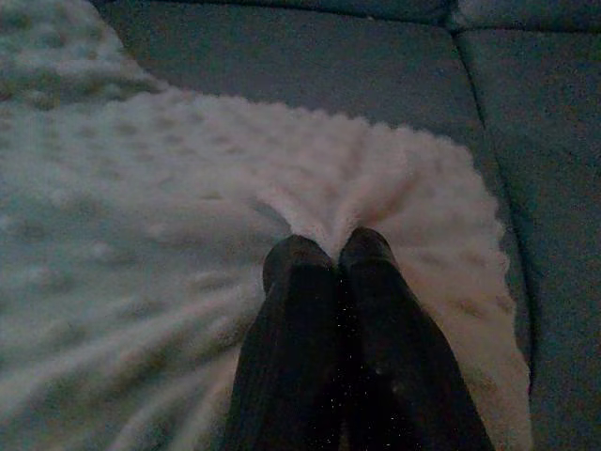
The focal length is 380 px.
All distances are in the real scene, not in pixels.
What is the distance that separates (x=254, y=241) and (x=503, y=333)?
7.7cm

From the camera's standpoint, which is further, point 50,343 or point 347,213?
point 347,213

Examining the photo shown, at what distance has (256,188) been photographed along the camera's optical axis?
0.120 meters

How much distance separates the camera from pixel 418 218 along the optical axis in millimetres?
134

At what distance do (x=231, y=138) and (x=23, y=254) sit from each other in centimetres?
9.6

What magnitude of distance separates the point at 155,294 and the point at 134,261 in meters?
0.012

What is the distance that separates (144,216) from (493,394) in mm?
100

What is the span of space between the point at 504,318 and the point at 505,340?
0.034 feet

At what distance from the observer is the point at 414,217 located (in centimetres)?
13.3

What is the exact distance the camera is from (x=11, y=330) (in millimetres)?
85

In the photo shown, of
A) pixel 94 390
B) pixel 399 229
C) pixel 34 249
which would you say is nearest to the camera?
pixel 94 390

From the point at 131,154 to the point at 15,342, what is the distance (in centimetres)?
8.7

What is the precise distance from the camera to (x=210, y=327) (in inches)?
3.57

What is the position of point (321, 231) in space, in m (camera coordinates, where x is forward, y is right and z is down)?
(0.097, 0.005, 0.002)

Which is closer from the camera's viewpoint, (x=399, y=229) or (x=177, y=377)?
(x=177, y=377)

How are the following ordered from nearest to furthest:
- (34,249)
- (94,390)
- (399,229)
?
(94,390) < (34,249) < (399,229)

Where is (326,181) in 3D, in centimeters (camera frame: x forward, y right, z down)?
(12.6, 0.8, -1.3)

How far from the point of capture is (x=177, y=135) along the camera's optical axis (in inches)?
6.76

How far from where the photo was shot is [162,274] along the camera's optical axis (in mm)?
101

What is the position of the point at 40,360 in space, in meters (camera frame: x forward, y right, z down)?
(0.081, -0.056, 0.029)

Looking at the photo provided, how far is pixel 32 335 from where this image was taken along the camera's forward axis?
0.084 metres

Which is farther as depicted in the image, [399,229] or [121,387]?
[399,229]

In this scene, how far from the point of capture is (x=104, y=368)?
8.1cm
